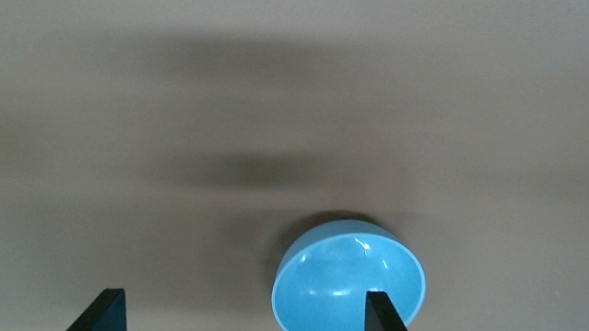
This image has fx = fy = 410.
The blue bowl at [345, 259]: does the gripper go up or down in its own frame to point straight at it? down
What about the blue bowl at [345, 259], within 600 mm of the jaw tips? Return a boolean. true
